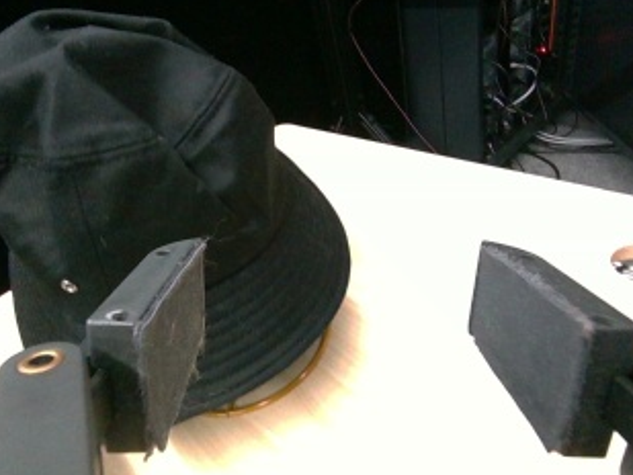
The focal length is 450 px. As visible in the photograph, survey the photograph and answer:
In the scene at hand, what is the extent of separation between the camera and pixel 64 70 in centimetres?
19.9

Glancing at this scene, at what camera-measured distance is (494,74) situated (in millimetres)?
1482

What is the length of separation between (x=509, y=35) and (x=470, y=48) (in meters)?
0.344

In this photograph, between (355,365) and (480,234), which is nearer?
(355,365)

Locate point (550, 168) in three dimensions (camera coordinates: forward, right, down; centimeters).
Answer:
(164.8, 84.3, -24.9)

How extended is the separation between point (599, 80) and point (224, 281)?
5.614 ft

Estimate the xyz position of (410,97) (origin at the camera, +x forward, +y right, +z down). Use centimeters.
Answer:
(152.7, 31.8, -47.7)

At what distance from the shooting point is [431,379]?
31.3 centimetres

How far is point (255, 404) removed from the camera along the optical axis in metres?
0.330

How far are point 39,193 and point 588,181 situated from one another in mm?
1716

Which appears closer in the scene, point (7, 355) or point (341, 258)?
point (341, 258)

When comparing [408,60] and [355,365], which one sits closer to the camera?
[355,365]

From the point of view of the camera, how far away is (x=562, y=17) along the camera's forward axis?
1.636 metres

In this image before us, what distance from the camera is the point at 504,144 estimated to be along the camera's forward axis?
1.608 metres

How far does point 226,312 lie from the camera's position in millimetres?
260

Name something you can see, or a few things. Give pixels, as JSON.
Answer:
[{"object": "thin amber ring", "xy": [296, 383]}]

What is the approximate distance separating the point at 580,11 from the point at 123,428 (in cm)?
199.8

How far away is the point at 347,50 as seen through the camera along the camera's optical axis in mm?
1485
